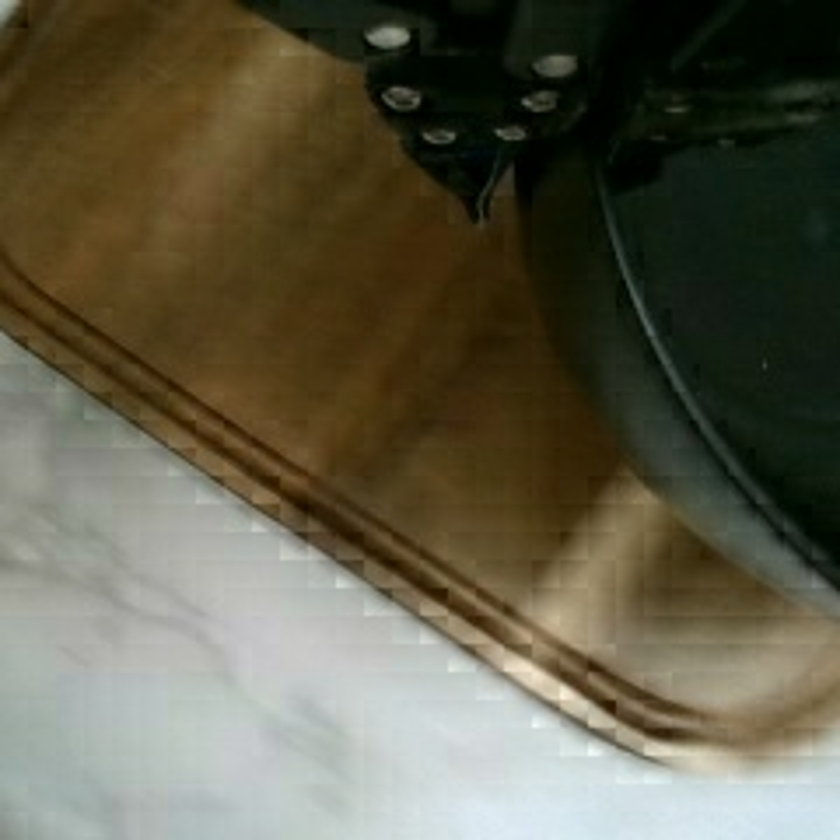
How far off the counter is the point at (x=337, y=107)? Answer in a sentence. Relative to the counter, the height of the point at (x=337, y=107) is 1.5 centimeters.
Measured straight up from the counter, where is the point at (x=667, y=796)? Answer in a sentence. Relative to the counter, the height of the point at (x=667, y=796) is 0.0 centimeters.
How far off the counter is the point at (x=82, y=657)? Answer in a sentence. The point at (x=82, y=657) is 0.0 centimeters above the counter.
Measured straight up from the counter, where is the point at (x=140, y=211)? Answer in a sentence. Relative to the counter, the height of the point at (x=140, y=211) is 1.6 centimeters.
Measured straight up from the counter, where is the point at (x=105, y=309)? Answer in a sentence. Relative to the counter, the height of the point at (x=105, y=309) is 1.6 centimeters.
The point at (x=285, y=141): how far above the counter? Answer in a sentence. The point at (x=285, y=141) is 1.5 centimeters above the counter.
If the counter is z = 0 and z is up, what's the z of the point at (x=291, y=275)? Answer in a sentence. The point at (x=291, y=275) is 1.5 centimeters above the counter.
